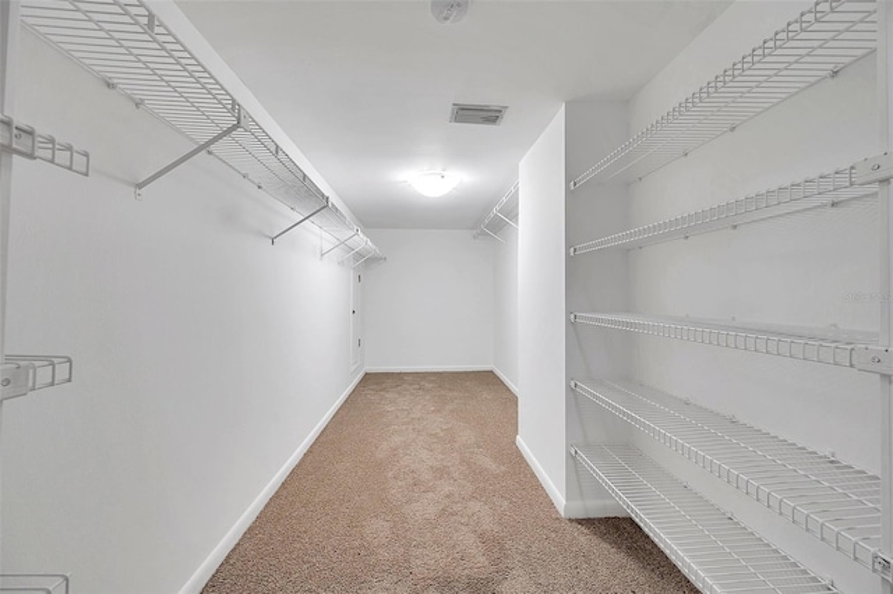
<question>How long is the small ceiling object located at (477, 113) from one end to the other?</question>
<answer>0.34 metres</answer>
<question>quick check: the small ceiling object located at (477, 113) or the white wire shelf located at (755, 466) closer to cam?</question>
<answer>the white wire shelf</answer>
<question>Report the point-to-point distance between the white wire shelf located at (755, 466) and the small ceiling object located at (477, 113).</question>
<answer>2.36 metres</answer>
